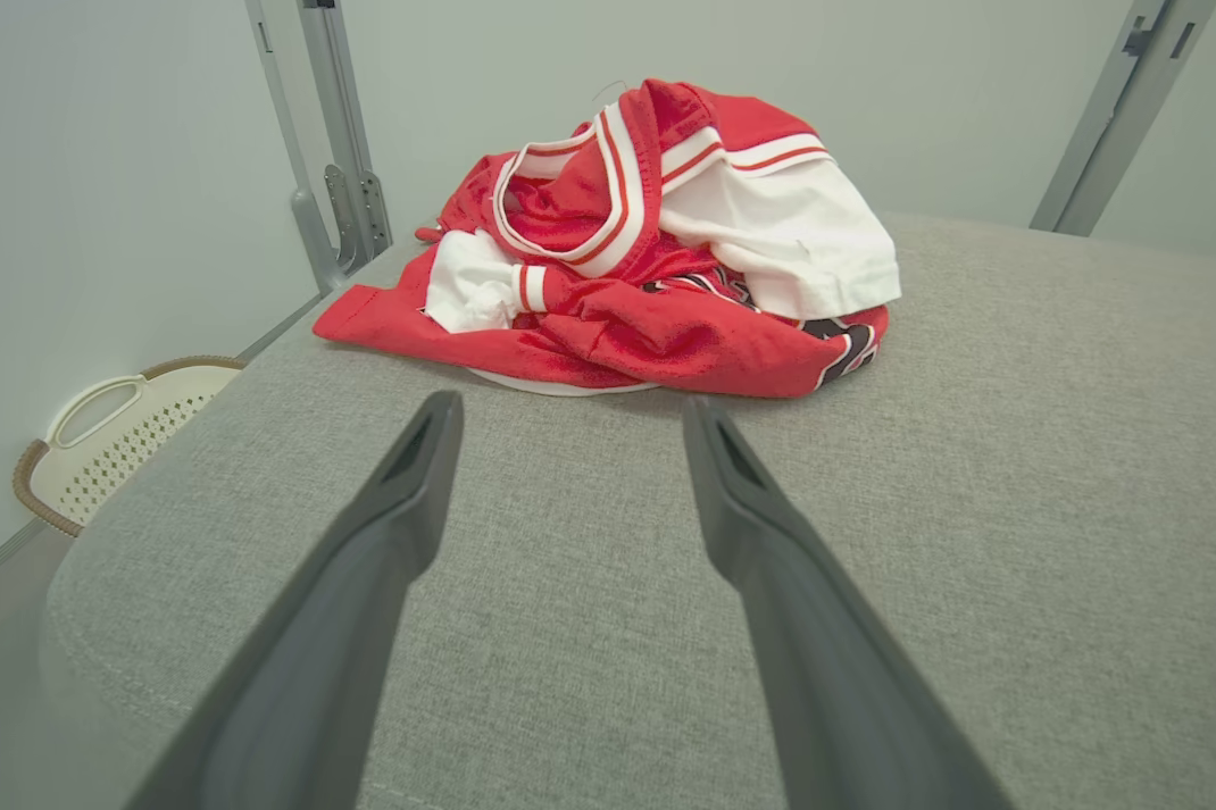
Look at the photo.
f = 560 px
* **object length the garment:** 0.30 metres.
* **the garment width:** 0.14 metres.
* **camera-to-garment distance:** 0.26 metres.
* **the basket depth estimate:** 0.58 metres.
